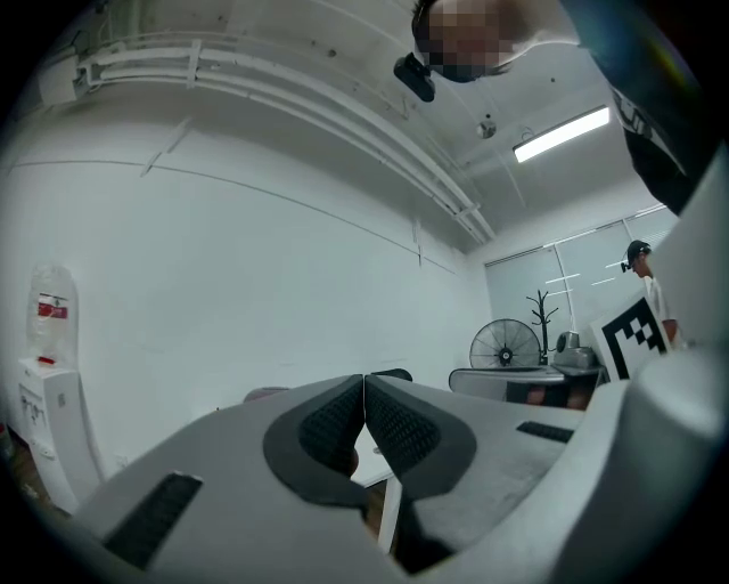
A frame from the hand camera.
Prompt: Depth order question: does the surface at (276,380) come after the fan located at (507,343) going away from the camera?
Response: No

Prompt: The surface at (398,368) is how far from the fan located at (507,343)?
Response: 120 cm

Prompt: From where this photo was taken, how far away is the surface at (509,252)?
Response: 203 cm

